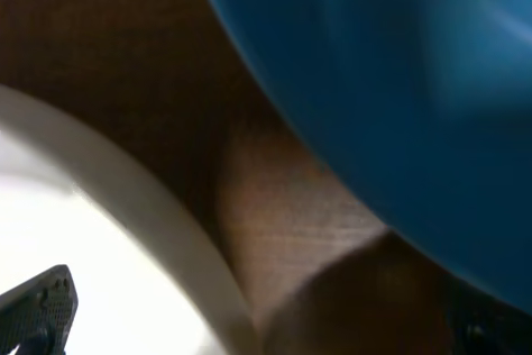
**Question:** Seen from my wrist camera, is the blue bowl located at [432, 85] above or below my line, and how far? (Unit: centimetres)
**Answer:** Jog 4.8cm up.

**Question:** What's the forward offset of the blue bowl located at [432, 85] from the fingertips along the tool axis? (Unit: centimetres)
**Answer:** Roughly 2.0cm.

**Question:** To get my fingers lined up with the blue bowl located at [432, 85], which way and how far do I move sideways? (Unit: centimetres)
**Answer:** It comes to 4.7cm to the right.

